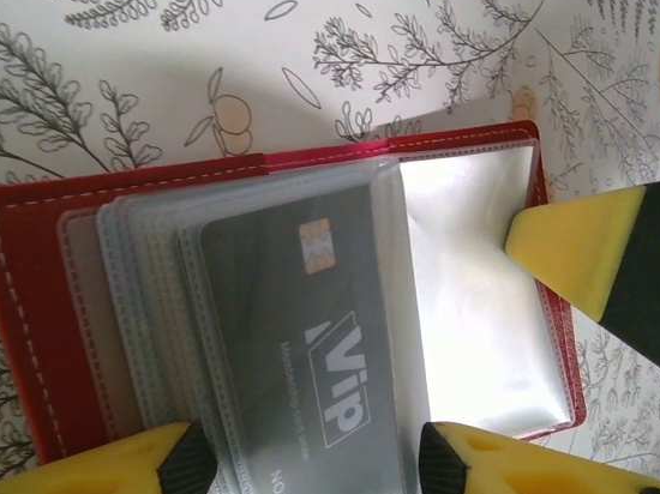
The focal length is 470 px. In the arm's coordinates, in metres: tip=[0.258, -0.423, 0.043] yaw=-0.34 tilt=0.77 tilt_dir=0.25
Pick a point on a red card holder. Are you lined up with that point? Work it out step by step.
Red card holder: pixel (31, 309)
Going straight down, the gripper lands at: (301, 437)
Gap right in the picture: about -0.046 m
Gap up in the picture: about 0.029 m
Picture right, in the arm's axes = (cos(yaw), sin(yaw)) = (cos(-0.34), sin(-0.34)) = (0.943, -0.333)
Picture up, in the arm's axes = (-sin(yaw), cos(yaw)) = (0.333, 0.943)
Move = gap right * picture right + gap up * picture up = -0.046 * (0.943, -0.333) + 0.029 * (0.333, 0.943) = (-0.034, 0.043) m
New position = tip + move = (0.258, -0.423) + (-0.034, 0.043) = (0.224, -0.380) m
Length of the move = sqrt((-0.034)^2 + 0.043^2) = 0.055 m
Lined up (within 0.02 m)? 0.055 >= 0.02, so no
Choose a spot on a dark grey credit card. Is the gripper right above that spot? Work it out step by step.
Dark grey credit card: pixel (301, 332)
Going straight down, the gripper lands at: (301, 437)
Gap right in the picture: about 0.000 m
Gap up in the picture: about 0.022 m
Picture right, in the arm's axes = (cos(yaw), sin(yaw)) = (cos(-0.34), sin(-0.34)) = (0.943, -0.333)
Picture up, in the arm's axes = (-sin(yaw), cos(yaw)) = (0.333, 0.943)
Move = gap right * picture right + gap up * picture up = 0.000 * (0.943, -0.333) + 0.022 * (0.333, 0.943) = (0.007, 0.021) m
New position = tip + move = (0.258, -0.423) + (0.007, 0.021) = (0.265, -0.402) m
Length of the move = sqrt(0.007^2 + 0.021^2) = 0.022 m
Lined up (within 0.02 m)? 0.022 >= 0.02, so no
